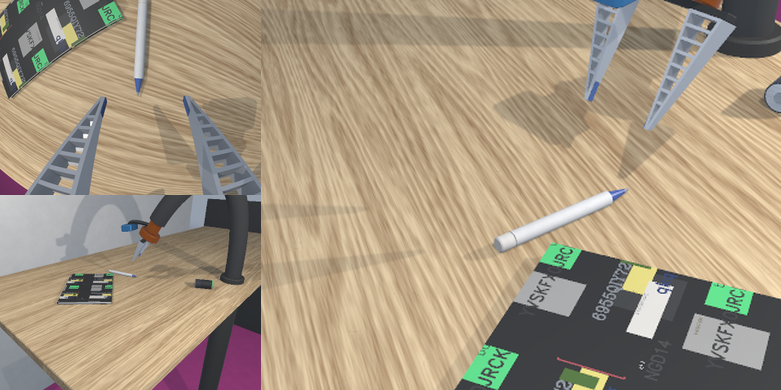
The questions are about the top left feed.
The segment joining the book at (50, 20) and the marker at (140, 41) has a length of 0.139 meters.
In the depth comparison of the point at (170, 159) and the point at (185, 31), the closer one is the point at (185, 31).
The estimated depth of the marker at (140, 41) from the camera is 0.160 meters.
